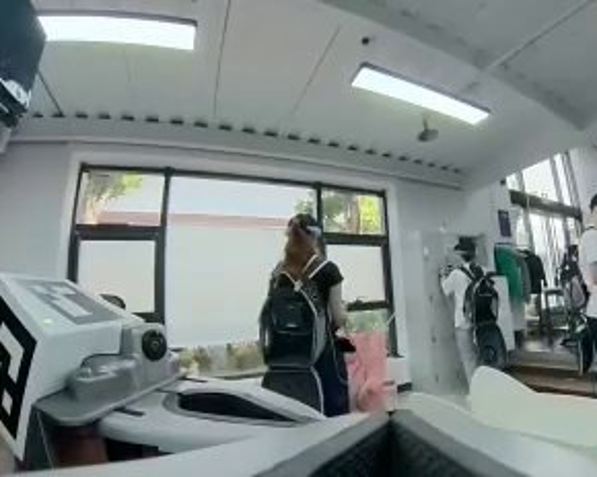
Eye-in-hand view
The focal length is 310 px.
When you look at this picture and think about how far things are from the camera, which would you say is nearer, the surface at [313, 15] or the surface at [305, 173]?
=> The surface at [313, 15] is closest.
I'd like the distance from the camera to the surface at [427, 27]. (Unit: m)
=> It's about 1.75 m away.
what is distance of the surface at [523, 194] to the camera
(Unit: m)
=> 4.23 m from the camera.
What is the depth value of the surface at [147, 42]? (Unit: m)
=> Its depth is about 1.63 m.
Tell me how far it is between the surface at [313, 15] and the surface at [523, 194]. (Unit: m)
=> approx 4.41 m
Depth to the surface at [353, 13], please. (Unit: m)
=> Approximately 1.61 m.
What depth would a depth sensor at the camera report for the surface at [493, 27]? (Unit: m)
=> I'd estimate 1.62 m.
